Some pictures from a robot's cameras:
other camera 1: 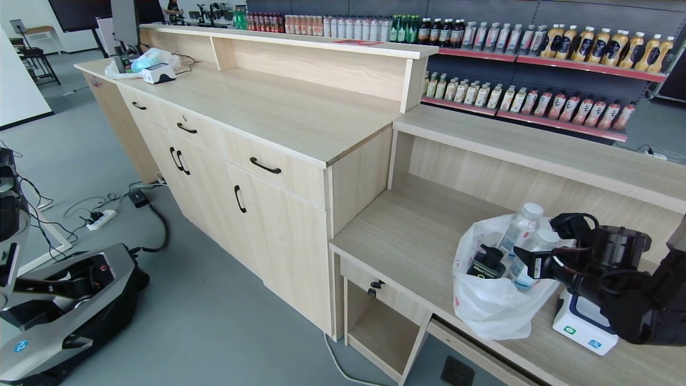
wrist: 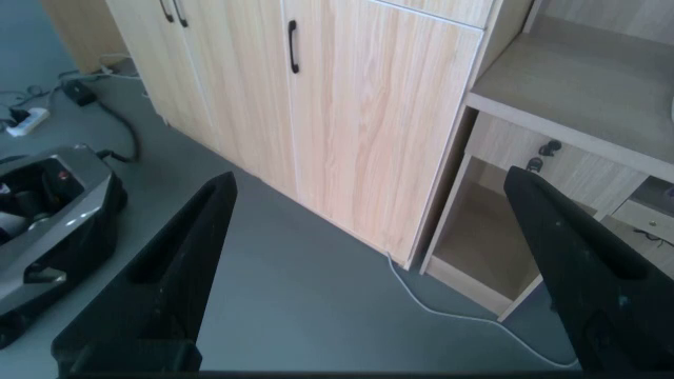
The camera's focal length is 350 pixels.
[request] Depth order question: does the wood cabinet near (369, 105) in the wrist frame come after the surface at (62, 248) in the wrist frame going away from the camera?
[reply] No
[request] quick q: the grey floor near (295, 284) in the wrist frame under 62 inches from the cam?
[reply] Yes
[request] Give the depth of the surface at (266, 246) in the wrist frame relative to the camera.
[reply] 43.0 inches.
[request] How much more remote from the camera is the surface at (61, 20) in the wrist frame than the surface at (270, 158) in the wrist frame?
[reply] It's 12.5 inches farther away.
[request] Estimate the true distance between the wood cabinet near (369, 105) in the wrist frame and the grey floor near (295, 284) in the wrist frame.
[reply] 22.5 inches or so.
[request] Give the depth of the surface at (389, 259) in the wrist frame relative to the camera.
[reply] Depth: 42.2 inches.
